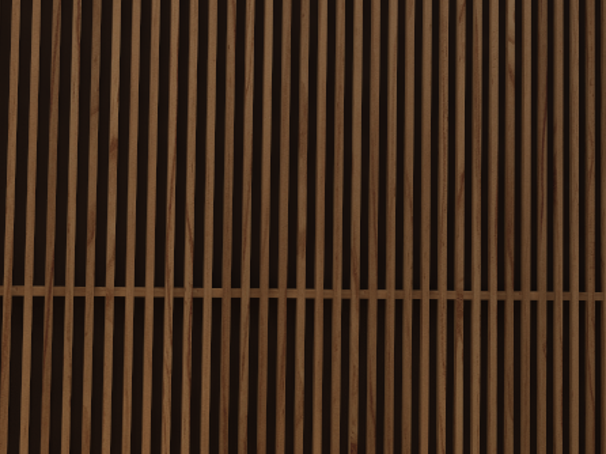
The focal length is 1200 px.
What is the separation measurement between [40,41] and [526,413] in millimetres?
2591

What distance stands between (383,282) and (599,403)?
1159 millimetres

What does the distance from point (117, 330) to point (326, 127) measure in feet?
4.01

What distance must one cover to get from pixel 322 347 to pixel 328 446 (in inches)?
16.3

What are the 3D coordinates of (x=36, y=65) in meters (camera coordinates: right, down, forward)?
(-1.05, -0.64, 4.77)

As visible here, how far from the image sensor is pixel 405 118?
17.0ft

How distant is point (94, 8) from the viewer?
190 inches

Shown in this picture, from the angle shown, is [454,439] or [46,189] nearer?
[46,189]

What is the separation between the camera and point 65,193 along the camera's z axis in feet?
15.8

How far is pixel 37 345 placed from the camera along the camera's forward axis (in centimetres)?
478

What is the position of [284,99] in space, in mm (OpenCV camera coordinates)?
(-76, -531, 5022)

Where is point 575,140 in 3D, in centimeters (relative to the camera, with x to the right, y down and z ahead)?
(122, -39, 537)

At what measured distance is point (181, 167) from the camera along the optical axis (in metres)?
4.95

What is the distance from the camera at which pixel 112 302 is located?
481cm

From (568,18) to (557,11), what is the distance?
0.10 metres

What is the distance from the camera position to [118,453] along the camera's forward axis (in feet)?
15.9

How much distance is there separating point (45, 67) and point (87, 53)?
18cm

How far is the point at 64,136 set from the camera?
15.9 feet

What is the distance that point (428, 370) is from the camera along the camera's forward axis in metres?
5.15

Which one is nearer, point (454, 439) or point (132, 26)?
point (132, 26)
